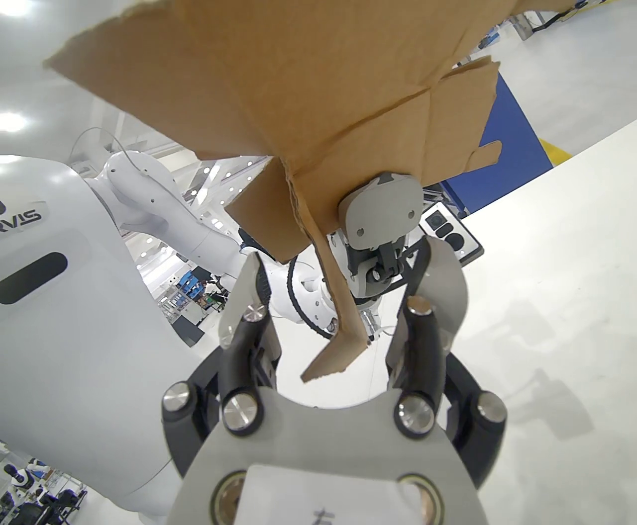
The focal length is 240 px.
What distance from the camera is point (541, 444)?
216mm

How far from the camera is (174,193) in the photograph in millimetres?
434

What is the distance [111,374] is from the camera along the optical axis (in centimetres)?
25.8

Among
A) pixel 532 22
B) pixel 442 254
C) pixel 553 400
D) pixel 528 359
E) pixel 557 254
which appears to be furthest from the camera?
pixel 532 22

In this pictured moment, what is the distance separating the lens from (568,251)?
1.106ft

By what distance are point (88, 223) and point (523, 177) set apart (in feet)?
4.935

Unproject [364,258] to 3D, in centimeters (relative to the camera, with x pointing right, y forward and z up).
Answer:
(2.6, 16.9, -0.2)

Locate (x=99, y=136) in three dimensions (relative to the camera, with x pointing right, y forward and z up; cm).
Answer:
(-375.6, 358.3, 194.7)

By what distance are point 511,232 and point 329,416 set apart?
515 mm

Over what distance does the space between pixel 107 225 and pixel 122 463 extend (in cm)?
29.5

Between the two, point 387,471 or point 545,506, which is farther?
point 545,506

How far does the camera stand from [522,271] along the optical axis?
367 millimetres

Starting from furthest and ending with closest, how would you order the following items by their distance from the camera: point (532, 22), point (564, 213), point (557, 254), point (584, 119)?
point (532, 22) → point (584, 119) → point (564, 213) → point (557, 254)

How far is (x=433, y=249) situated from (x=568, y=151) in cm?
218.4

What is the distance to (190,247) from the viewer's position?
0.466 m

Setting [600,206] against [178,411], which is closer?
[178,411]

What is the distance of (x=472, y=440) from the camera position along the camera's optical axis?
2.50 inches

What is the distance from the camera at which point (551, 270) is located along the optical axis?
33.6cm

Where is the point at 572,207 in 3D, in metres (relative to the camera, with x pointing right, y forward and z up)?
(0.401, 0.383, 0.080)

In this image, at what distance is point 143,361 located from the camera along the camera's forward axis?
0.952 ft

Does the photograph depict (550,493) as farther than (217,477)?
Yes

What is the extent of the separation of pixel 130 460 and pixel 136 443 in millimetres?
23

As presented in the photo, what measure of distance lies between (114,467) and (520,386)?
0.490 m
